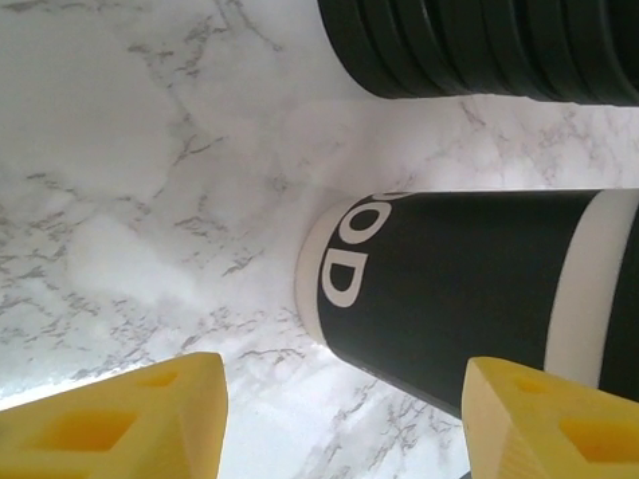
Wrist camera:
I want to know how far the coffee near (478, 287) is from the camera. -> 132 millimetres
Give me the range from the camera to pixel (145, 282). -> 147 millimetres
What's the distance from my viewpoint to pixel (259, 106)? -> 167 millimetres
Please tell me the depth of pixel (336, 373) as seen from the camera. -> 215 millimetres
